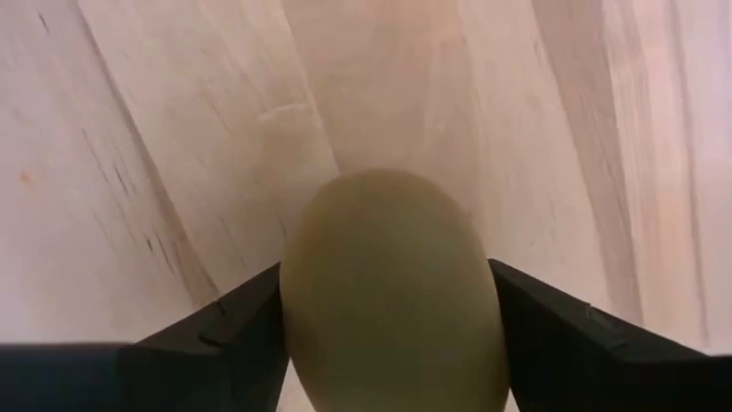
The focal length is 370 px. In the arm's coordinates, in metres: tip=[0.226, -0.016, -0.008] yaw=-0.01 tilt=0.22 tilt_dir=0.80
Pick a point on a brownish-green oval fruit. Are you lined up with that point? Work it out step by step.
Brownish-green oval fruit: at (389, 285)
Going straight down, the gripper lands at: (398, 271)
Gap right in the picture ≈ -0.011 m
Gap up in the picture ≈ 0.010 m (as if seen from straight overhead; perspective puts the point's pixel below the landing spot)
Picture right, in the arm's axes = (cos(yaw), sin(yaw)) = (cos(-0.01), sin(-0.01)) = (1.000, -0.010)
Picture up, in the arm's axes = (-sin(yaw), cos(yaw)) = (0.010, 1.000)
Move = gap right × picture right + gap up × picture up = -0.011 × (1.000, -0.010) + 0.010 × (0.010, 1.000) = (-0.011, 0.010) m
Goal = tip + move = (0.226, -0.016) + (-0.011, 0.010) = (0.215, -0.006) m
Distance to move = √((-0.011)² + 0.010²) = 0.015 m
Lined up (within 0.02 m)? 0.015 < 0.02, so yes
